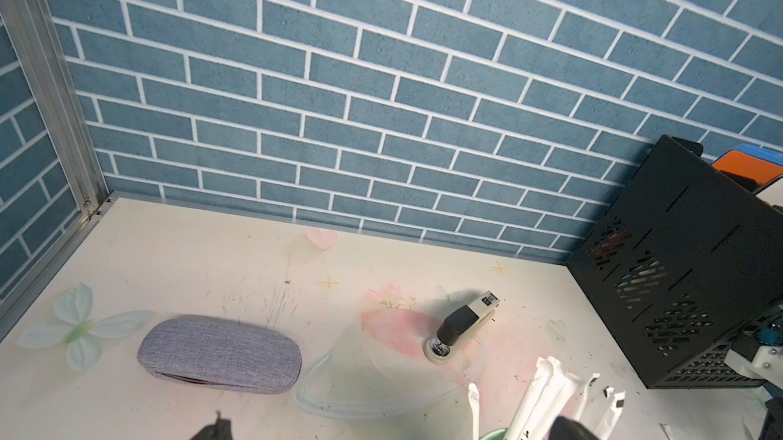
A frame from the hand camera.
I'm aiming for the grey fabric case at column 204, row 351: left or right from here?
Left
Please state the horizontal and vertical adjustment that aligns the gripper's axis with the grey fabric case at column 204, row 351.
Left: 19.3 centimeters, down: 17.2 centimeters
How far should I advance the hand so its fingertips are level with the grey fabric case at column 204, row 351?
20.2 centimeters
